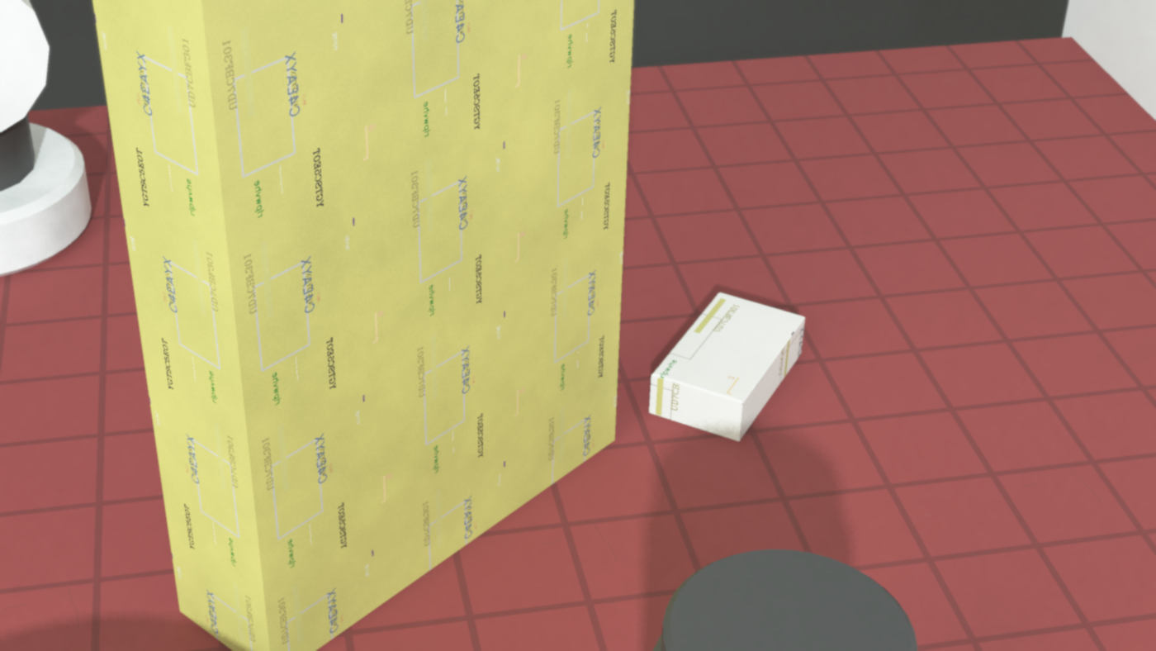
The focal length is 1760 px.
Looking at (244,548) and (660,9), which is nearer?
(244,548)

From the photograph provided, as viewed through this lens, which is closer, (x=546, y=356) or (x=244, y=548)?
(x=244, y=548)

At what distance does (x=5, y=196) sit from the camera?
87.3 centimetres

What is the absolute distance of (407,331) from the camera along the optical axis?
0.633 meters

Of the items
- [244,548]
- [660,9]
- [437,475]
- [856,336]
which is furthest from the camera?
[660,9]

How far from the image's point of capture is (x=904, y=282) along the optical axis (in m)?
0.892

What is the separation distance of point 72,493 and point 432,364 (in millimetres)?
190

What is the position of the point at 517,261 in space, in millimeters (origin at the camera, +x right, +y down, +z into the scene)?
(-23, -24, 668)

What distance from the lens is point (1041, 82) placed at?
42.66 inches

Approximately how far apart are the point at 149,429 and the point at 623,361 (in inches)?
8.62

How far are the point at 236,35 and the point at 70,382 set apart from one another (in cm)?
33.7

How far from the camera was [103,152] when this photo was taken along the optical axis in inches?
38.73

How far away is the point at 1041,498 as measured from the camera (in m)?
0.752

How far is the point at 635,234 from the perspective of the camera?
3.032 ft

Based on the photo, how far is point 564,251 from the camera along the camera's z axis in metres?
0.690

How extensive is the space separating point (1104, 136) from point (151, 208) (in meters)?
0.643

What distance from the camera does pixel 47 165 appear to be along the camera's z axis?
0.899 m

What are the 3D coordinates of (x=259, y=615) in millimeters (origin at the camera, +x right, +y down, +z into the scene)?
(-116, 105, 639)

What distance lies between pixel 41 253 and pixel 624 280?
0.292 meters

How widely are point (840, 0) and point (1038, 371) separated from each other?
7.726 ft

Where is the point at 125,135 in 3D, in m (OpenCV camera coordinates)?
(-0.144, -0.060, 0.560)

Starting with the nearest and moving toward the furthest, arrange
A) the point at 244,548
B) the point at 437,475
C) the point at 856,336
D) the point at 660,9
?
the point at 244,548 → the point at 437,475 → the point at 856,336 → the point at 660,9

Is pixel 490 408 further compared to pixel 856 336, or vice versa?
pixel 856 336
